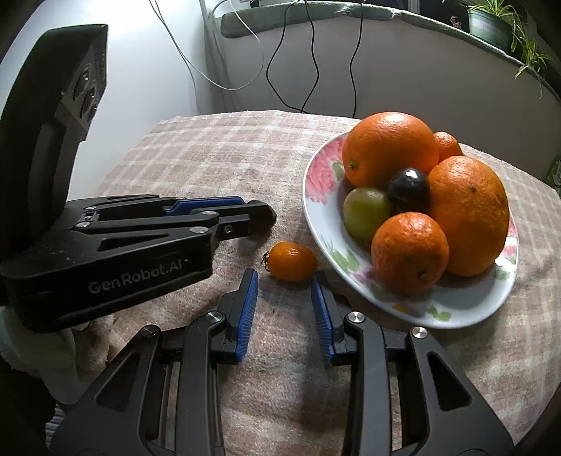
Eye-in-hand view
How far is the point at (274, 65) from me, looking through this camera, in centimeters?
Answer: The depth is 42.9 centimeters.
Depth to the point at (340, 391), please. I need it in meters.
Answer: Approximately 0.084 meters.
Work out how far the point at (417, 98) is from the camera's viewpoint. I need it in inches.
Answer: 15.4 inches, roughly.
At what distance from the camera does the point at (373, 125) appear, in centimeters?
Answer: The depth is 11.8 centimeters.
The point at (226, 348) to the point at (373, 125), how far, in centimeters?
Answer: Estimated: 14.1 centimeters.
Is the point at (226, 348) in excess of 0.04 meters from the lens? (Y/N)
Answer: Y
